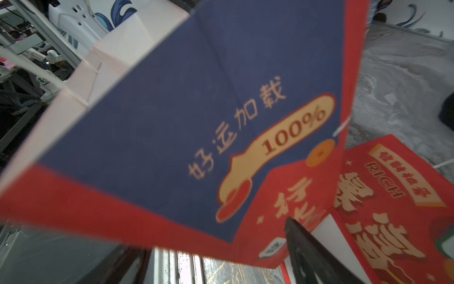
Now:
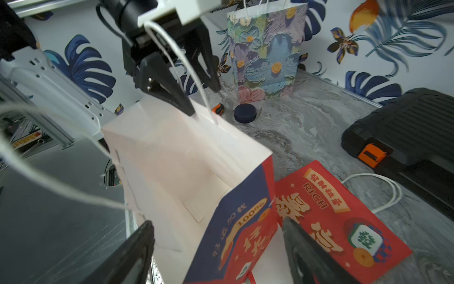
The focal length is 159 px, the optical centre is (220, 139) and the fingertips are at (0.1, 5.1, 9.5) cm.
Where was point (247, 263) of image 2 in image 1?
[280, 239]
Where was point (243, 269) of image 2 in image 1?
[272, 245]
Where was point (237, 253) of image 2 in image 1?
[262, 213]
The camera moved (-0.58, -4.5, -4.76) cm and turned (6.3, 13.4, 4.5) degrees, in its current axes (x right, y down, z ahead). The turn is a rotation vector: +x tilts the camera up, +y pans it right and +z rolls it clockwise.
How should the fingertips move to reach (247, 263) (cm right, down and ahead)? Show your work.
Same point in image 1: (280, 239)
Lens distortion: small
Without the rotation = (280, 239) rotated by (-6.3, -13.4, -4.5) degrees = (251, 254)
Parallax in y = 254 − 263 = -9 px, too small to triangulate
Depth ≈ 24.3 cm
Right of the camera ≈ 4.3 cm
Down from the camera ≈ 17.8 cm
From the fingertips = (right, down, depth) − fingertips = (4.3, 17.8, 24.3) − (0.1, 5.1, 9.5) = (4.2, 12.7, 14.8) cm
Would closing now pinch that exact spot? no
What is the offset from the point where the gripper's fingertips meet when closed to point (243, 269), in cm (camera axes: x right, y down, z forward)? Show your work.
Same point in image 1: (272, 245)
Lens distortion: small
Without the rotation = (272, 245) rotated by (-6.3, -13.4, -4.5) degrees = (245, 262)
Parallax in y = 262 − 269 = -7 px, too small to triangulate
Depth ≈ 23.8 cm
Right of the camera ≈ 3.6 cm
Down from the camera ≈ 18.2 cm
From the fingertips = (right, down, depth) − fingertips = (3.6, 18.2, 23.8) − (0.1, 5.1, 9.5) = (3.5, 13.1, 14.3) cm
Would closing now pinch that exact spot? no
